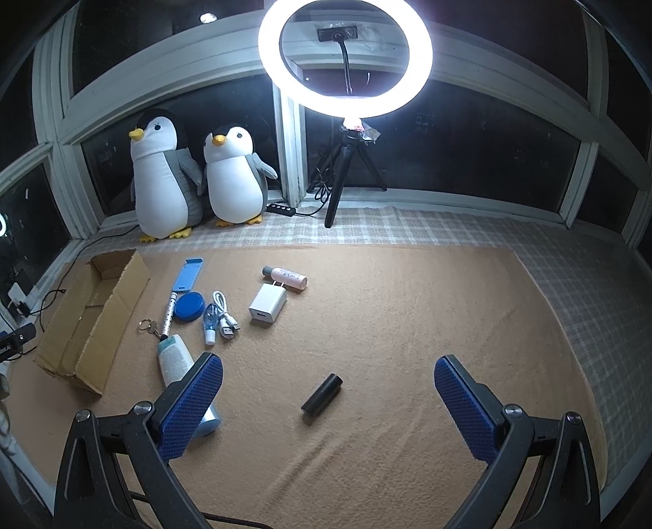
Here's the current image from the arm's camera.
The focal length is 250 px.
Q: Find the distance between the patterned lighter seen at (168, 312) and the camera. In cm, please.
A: 30.7 centimetres
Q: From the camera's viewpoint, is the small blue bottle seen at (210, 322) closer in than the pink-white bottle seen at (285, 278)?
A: yep
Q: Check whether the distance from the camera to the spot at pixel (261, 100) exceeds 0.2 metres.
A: yep
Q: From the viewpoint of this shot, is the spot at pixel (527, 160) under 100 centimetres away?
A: yep
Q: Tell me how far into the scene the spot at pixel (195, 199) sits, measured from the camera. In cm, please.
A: 46.7 centimetres
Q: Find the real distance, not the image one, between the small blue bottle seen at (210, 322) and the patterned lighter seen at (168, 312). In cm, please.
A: 7.5 centimetres
